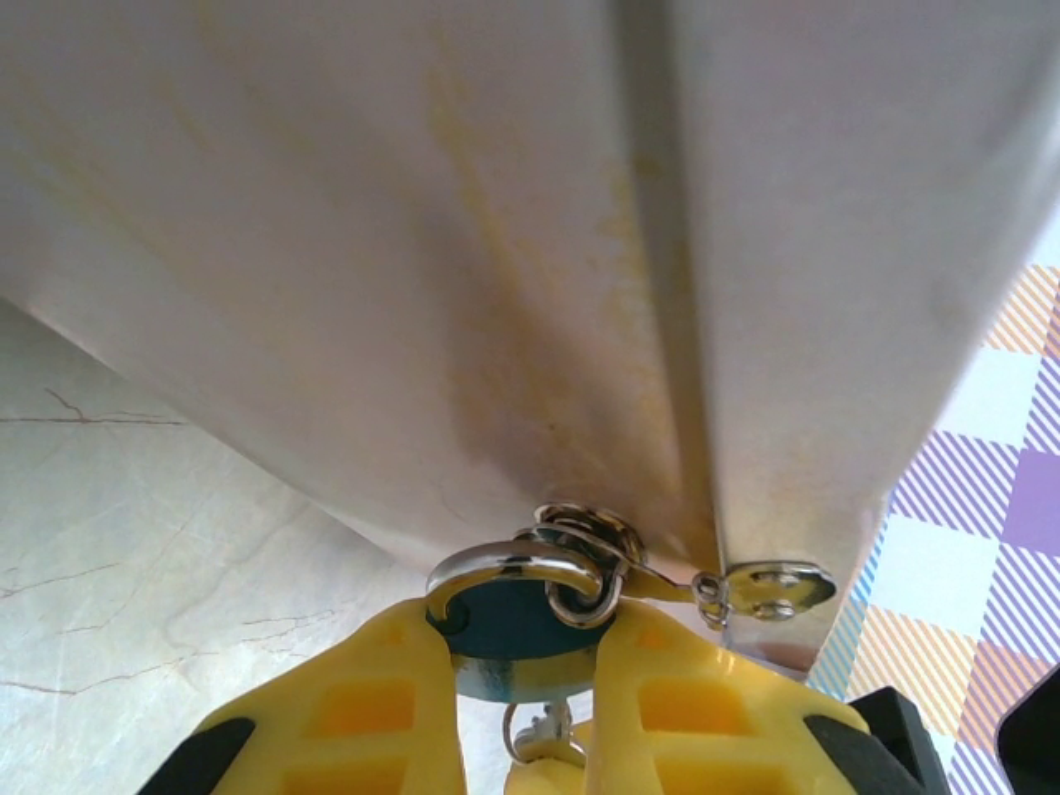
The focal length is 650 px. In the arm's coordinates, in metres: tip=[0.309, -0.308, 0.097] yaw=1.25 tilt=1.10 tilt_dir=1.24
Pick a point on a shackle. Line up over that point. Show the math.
Shackle: pixel (482, 565)
Going straight down, the gripper lands at: (168, 506)
Gap right in the picture ≈ -0.009 m (measured in the arm's xy plane; from this camera angle, the point appears right of the landing spot)
Gap up in the picture ≈ 0.022 m (measured in the arm's xy plane; from this camera angle, the point appears below the landing spot)
Picture right, in the arm's axes = (cos(yaw), sin(yaw)) = (cos(1.25), sin(1.25)) = (0.315, 0.949)
Picture up, in the arm's axes = (-sin(yaw), cos(yaw)) = (-0.949, 0.315)
Move = gap right × picture right + gap up × picture up = -0.009 × (0.315, 0.949) + 0.022 × (-0.949, 0.315) = (-0.024, -0.002) m
Target = tip + move = (0.309, -0.308) + (-0.024, -0.002) = (0.285, -0.310) m
Distance to move = √((-0.024)² + (-0.002)²) = 0.024 m
Lined up to begin with (within 0.02 m)? 0.024 ≥ 0.02, so no
